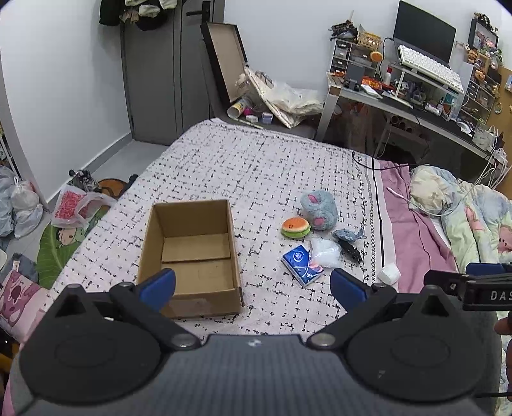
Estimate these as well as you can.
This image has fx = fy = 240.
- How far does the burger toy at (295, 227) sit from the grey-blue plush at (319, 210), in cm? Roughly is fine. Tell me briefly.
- Just about 6 cm.
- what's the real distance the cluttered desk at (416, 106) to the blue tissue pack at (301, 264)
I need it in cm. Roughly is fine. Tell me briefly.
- Roughly 93 cm in a straight line.
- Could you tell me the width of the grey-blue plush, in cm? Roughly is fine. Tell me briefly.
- Looks like 8 cm.
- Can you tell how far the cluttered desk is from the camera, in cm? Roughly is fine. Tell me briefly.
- Maybe 80 cm.
